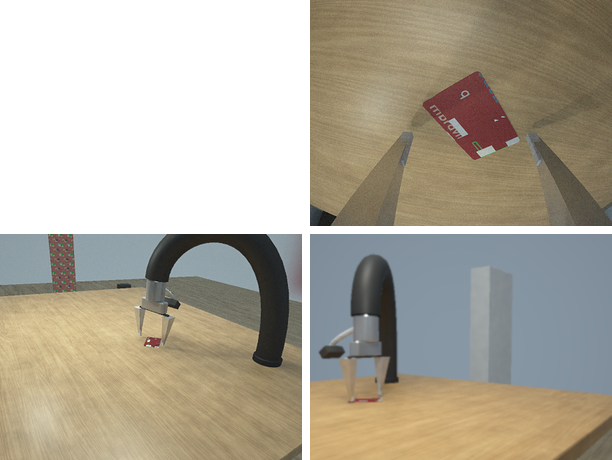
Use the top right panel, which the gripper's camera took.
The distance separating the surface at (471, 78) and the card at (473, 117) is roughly 4 centimetres.
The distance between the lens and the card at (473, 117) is 14 centimetres.
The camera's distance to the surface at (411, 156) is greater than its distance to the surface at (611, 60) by 7 centimetres.
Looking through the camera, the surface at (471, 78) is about 12 centimetres away.
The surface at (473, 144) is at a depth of 16 centimetres.
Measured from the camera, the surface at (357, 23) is 10 centimetres away.
